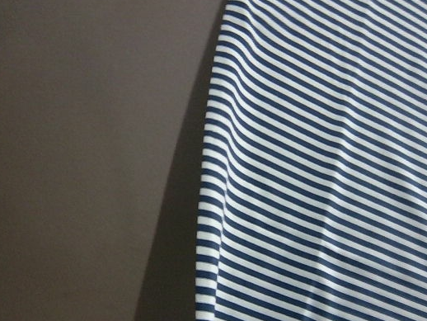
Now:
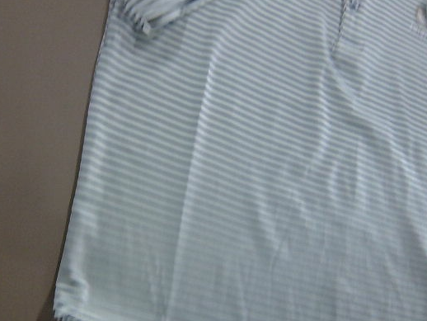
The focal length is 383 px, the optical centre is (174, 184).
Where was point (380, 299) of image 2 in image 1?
out of view
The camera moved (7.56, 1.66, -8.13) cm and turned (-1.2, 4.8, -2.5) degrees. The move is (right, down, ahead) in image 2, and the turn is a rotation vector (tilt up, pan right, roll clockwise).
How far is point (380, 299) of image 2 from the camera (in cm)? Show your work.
Match in image 1: out of view, so can't triangulate
Depth by eye ≈ 37.8 cm
